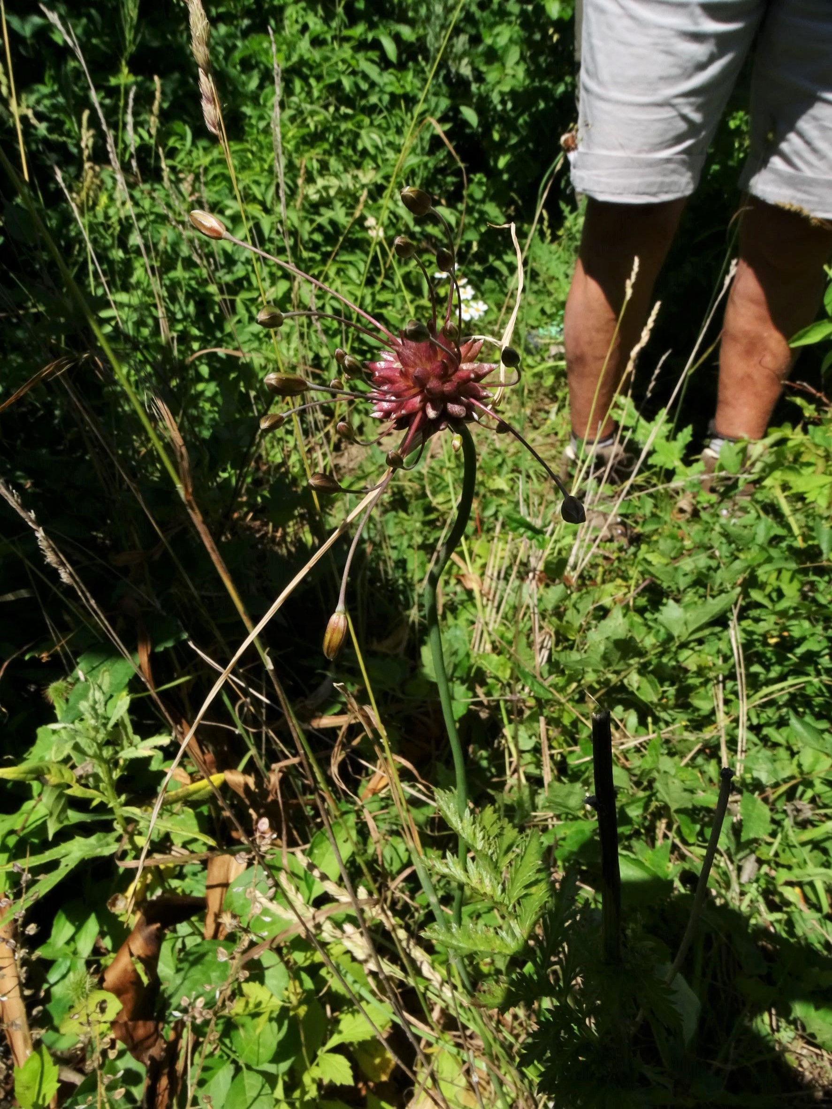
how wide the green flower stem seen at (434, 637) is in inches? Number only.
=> 0.2
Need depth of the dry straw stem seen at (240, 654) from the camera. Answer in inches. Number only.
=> 21.0
